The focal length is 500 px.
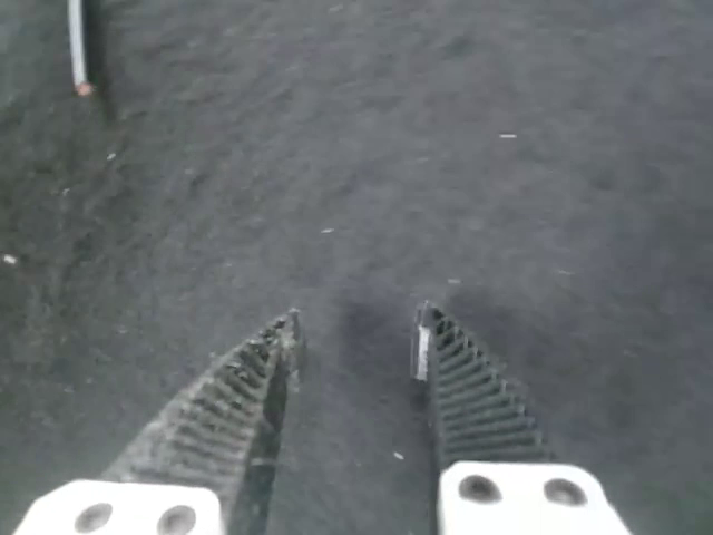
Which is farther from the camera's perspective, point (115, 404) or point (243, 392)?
point (115, 404)

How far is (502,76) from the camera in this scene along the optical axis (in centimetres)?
13.0

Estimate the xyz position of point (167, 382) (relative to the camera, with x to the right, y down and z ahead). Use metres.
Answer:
(-0.051, 0.034, 0.141)

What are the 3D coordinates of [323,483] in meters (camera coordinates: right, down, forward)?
(-0.008, 0.063, 0.144)

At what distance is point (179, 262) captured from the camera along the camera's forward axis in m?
0.14

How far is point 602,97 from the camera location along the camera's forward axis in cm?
13.1

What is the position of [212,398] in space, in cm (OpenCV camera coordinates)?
(-2.6, 2.6, 9.5)

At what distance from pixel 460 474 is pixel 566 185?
0.285 ft

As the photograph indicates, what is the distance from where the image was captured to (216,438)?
0.286 feet

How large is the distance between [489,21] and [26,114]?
12.1 centimetres

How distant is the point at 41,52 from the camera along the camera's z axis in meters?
0.13

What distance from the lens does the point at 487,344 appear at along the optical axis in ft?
0.46

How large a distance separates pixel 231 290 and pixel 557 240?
0.09m

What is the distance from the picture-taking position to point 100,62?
0.425 ft

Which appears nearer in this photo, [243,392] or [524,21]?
[243,392]

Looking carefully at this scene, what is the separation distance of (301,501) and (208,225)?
82 millimetres

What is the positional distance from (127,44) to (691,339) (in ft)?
0.55

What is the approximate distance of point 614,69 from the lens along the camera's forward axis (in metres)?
0.13

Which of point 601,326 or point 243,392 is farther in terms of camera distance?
point 601,326

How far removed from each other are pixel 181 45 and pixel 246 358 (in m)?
0.08

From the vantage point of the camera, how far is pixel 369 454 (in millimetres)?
143
